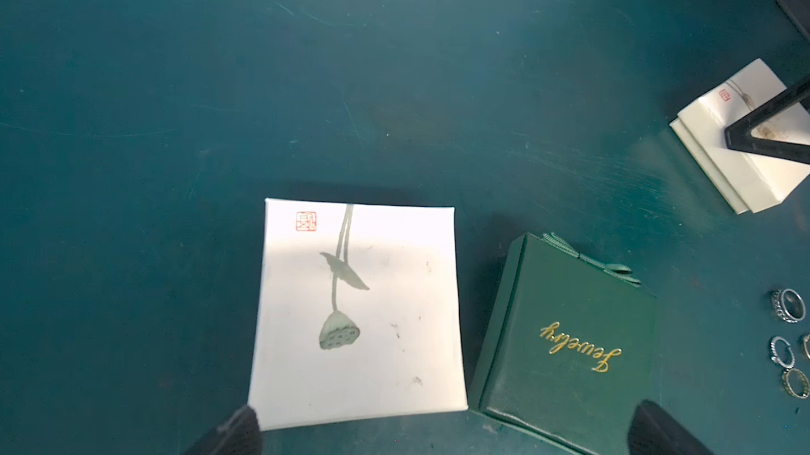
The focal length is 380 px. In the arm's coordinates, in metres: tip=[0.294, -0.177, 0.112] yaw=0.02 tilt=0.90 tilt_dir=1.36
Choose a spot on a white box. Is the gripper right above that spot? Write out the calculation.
White box: at (359, 347)
Going straight down, the gripper lands at: (401, 385)
Offset right in the picture ≈ -0.018 m
Offset up in the picture ≈ 0.013 m
Picture right, in the arm's axes = (cos(yaw), sin(yaw)) = (cos(0.02), sin(0.02)) = (1.000, 0.020)
Picture up, in the arm's axes = (-sin(yaw), cos(yaw)) = (-0.020, 1.000)
Move = offset right · picture right + offset up · picture up = -0.018 · (1.000, 0.020) + 0.013 · (-0.020, 1.000) = (-0.018, 0.013) m
Target = tip + move = (0.294, -0.177) + (-0.018, 0.013) = (0.276, -0.164) m
Distance to move = √((-0.018)² + 0.013²) = 0.022 m
Lined up (within 0.02 m)? 0.022 ≥ 0.02, so no
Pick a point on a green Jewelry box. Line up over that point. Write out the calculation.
Green Jewelry box: at (560, 378)
Going straight down, the gripper lands at: (401, 385)
Offset right in the picture ≈ 0.074 m
Offset up in the picture ≈ 0.002 m
Picture right, in the arm's axes = (cos(yaw), sin(yaw)) = (cos(0.02), sin(0.02)) = (1.000, 0.020)
Picture up, in the arm's axes = (-sin(yaw), cos(yaw)) = (-0.020, 1.000)
Move = offset right · picture right + offset up · picture up = 0.074 · (1.000, 0.020) + 0.002 · (-0.020, 1.000) = (0.074, 0.003) m
Target = tip + move = (0.294, -0.177) + (0.074, 0.003) = (0.368, -0.174) m
Distance to move = √(0.074² + 0.003²) = 0.074 m
Lined up before moving (within 0.02 m)? 0.074 ≥ 0.02, so no
